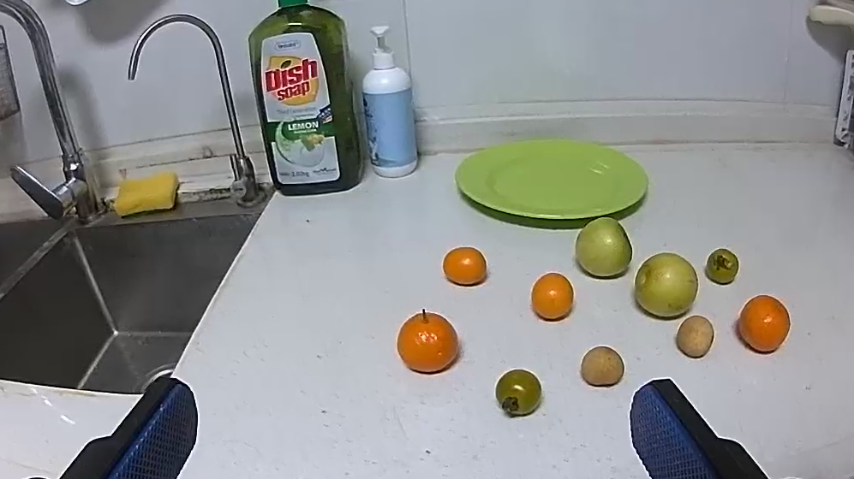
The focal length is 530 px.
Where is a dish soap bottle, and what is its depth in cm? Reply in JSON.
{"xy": [298, 47], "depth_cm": 54.7}
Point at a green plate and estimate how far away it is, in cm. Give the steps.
Position in the image: (546, 179)
Edges: (456, 180), (647, 180)
Apparent size = 647 − 456 = 191 px
Physical size ≈ 22.1 cm
Depth = focal length × physical size ÷ apparent size = 530 × 22.1 ÷ 191 = 61.3 cm
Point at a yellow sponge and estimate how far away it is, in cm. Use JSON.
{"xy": [141, 194], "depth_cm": 67.8}
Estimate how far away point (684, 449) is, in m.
0.08
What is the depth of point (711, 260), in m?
0.41
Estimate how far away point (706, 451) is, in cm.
7.6
